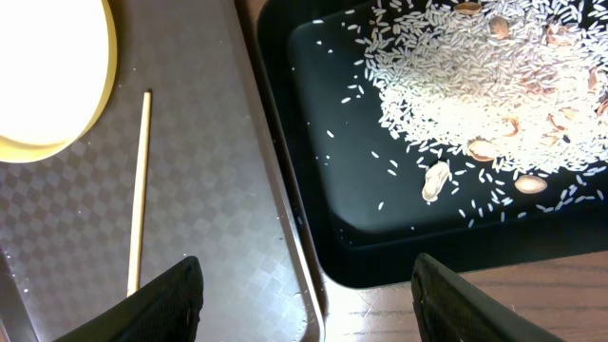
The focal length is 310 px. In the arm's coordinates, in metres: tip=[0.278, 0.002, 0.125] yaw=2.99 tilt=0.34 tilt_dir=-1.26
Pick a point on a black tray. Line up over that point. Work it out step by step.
Black tray: pixel (370, 240)
Spot straight below the gripper: (330, 194)
Gap right in the image ≈ 0.030 m
Gap up in the image ≈ -0.033 m
Image right, in the arm's axes = (cos(yaw), sin(yaw)) = (cos(2.99), sin(2.99)) = (-0.989, 0.151)
Image up, in the arm's axes = (-sin(yaw), cos(yaw)) = (-0.151, -0.989)
Move = gap right × image right + gap up × image up = 0.030 × (-0.989, 0.151) + (-0.033) × (-0.151, -0.989) = (-0.025, 0.037) m
Goal = tip + move = (0.278, 0.002) + (-0.025, 0.037) = (0.253, 0.039) m
Length of the move = √((-0.025)² + 0.037²) = 0.045 m
Already lined up (within 0.02 m)? 0.045 ≥ 0.02, so no
